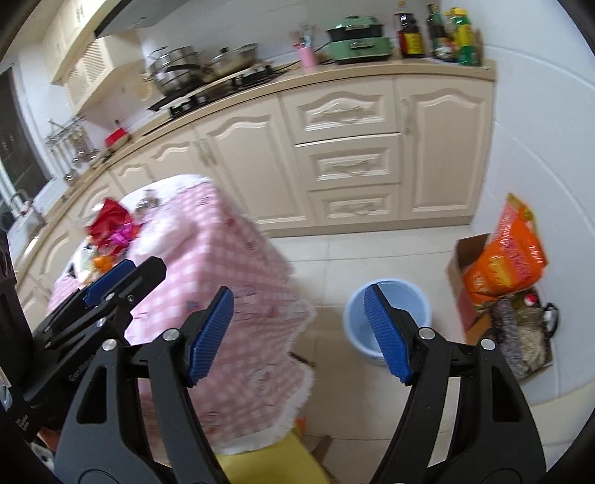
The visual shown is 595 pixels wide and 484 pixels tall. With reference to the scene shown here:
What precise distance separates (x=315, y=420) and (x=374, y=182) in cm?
96.3

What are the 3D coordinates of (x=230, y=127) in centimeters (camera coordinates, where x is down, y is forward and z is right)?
(-40.9, 83.2, -27.7)

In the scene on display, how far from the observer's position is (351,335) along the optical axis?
0.56 metres

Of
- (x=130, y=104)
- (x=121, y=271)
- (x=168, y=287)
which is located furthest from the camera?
(x=130, y=104)

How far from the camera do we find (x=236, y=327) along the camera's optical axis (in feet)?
0.91

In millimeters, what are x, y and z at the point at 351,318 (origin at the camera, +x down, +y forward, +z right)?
(272, 648, 160)

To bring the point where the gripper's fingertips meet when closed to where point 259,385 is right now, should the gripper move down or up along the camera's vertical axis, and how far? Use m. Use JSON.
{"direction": "down", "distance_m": 0.198}

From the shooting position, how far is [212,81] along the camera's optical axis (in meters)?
0.85

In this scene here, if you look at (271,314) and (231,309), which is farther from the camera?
(271,314)

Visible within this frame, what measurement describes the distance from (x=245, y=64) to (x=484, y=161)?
1.15 m

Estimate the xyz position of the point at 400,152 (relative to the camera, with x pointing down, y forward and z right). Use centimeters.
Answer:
(-29.6, 79.4, 39.0)

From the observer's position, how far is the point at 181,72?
88.3 centimetres

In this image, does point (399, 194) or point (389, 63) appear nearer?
point (389, 63)

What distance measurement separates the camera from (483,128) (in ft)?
2.01

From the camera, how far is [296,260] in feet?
3.81

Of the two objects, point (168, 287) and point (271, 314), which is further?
point (271, 314)

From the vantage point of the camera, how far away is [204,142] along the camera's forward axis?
0.90 metres

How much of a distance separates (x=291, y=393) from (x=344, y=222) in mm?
872

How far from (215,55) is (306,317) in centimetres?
146.6

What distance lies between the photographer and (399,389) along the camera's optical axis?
0.60 metres

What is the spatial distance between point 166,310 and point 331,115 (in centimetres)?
77.5

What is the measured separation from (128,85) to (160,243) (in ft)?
6.17

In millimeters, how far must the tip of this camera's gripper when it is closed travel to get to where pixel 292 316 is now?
349

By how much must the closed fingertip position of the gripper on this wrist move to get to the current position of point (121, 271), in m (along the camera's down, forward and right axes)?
(0.001, 0.025, -0.157)

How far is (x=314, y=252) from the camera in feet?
3.81

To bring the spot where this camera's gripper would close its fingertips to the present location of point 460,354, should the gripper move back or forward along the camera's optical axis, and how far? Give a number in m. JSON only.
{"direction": "back", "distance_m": 0.068}

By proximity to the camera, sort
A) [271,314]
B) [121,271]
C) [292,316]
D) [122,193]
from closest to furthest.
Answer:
1. [121,271]
2. [271,314]
3. [292,316]
4. [122,193]
